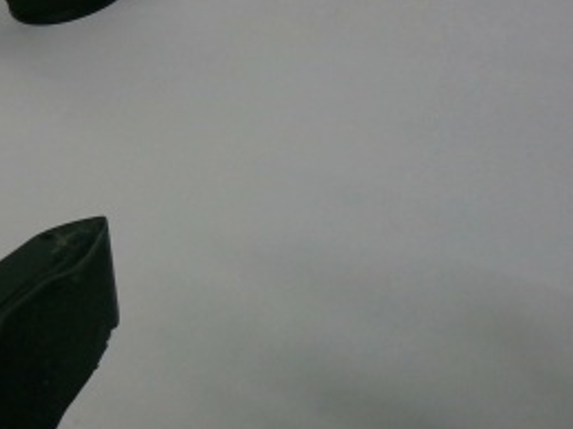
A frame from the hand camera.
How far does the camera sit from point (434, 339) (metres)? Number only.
0.138
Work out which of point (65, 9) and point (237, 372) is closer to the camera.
point (237, 372)
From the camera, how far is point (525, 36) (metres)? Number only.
0.219
